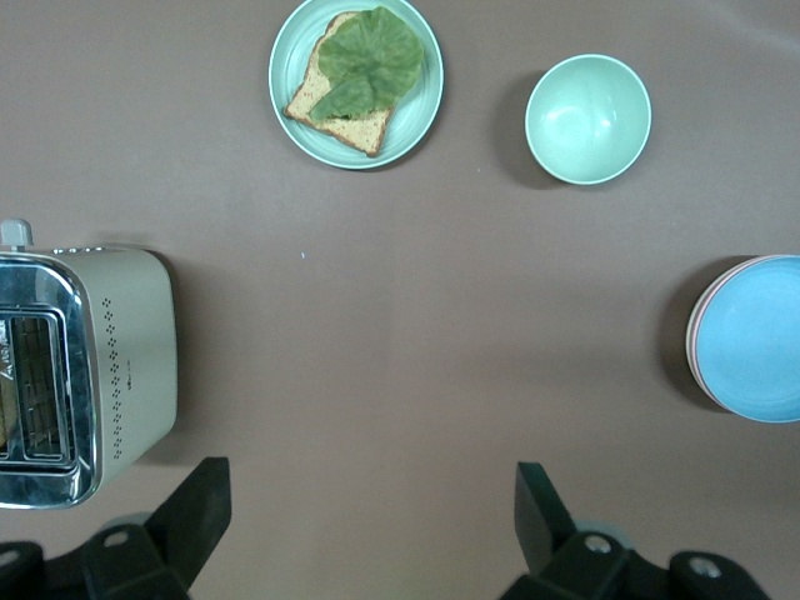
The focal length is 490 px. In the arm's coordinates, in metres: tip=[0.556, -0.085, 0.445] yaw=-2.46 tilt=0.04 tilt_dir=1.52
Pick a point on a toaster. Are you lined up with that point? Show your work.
Toaster: at (88, 315)
Where the gripper would land: (405, 313)
Offset right in the image ≈ -0.290 m
Offset up in the image ≈ 0.024 m
Image right, in the arm's axes = (cos(yaw), sin(yaw)) = (cos(-2.46), sin(-2.46)) = (-0.777, -0.630)
Image up, in the arm's axes = (-sin(yaw), cos(yaw)) = (0.630, -0.777)
Move = offset right * image right + offset up * image up = -0.290 * (-0.777, -0.630) + 0.024 * (0.630, -0.777) = (0.240, 0.164) m
Target = tip + move = (0.556, -0.085) + (0.240, 0.164) = (0.796, 0.079) m
Length of the move = sqrt(0.240^2 + 0.164^2) = 0.291 m
Lined up (within 0.02 m)? 0.291 >= 0.02, so no
